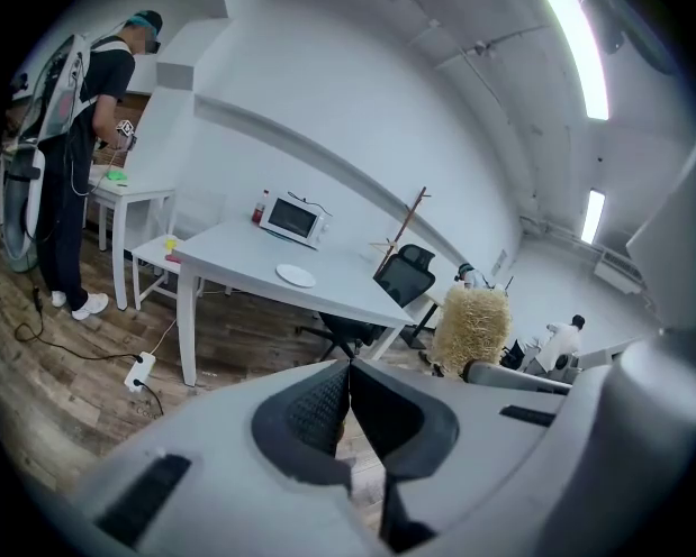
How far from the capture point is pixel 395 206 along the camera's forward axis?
5.435 ft

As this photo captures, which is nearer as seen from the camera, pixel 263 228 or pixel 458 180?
pixel 263 228

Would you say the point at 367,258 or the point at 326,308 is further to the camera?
the point at 367,258

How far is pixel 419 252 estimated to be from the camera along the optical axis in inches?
51.80

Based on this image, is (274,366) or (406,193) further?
(406,193)

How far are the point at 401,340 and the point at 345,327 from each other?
5.059 ft

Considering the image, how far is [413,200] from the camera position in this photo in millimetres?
1570

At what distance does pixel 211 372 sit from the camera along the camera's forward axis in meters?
0.71

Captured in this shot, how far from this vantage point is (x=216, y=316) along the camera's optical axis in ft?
3.45

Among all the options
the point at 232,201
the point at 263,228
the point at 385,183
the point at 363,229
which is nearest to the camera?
the point at 263,228

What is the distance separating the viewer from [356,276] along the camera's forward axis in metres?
1.02

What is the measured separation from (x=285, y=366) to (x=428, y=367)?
177.9cm

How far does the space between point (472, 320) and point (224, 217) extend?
159.7 cm

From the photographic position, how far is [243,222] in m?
0.87

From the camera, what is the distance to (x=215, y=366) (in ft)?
2.46

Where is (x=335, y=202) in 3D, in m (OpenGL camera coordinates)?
(-0.111, 0.683, -1.446)

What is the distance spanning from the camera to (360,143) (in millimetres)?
1176

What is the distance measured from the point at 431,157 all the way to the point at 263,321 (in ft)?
7.34

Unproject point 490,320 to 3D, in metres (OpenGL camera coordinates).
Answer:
(0.122, -0.036, -0.118)

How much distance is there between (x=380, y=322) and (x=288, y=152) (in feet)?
4.66

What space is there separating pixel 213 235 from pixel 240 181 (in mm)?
885

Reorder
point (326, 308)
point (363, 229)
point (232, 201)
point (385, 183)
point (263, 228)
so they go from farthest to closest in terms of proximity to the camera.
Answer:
1. point (363, 229)
2. point (385, 183)
3. point (232, 201)
4. point (263, 228)
5. point (326, 308)

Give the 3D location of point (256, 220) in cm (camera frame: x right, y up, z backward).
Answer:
(-58.6, 37.4, -98.7)
